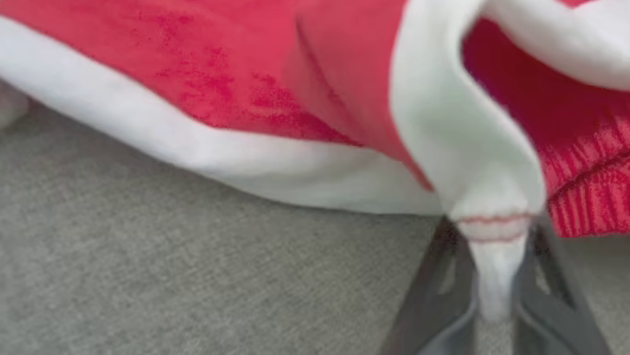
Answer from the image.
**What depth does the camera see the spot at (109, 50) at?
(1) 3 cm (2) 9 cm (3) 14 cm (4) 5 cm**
(3) 14 cm

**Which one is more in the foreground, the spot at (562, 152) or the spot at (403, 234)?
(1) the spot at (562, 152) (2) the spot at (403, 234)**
(1) the spot at (562, 152)

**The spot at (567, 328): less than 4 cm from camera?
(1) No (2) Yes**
(1) No

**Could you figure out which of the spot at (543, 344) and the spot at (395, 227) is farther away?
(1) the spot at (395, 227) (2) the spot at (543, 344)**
(1) the spot at (395, 227)

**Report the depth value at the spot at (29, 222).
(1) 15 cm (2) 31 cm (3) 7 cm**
(1) 15 cm

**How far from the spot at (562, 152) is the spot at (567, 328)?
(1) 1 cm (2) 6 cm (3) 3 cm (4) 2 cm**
(2) 6 cm

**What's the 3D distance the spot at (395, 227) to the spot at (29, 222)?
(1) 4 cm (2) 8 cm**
(2) 8 cm

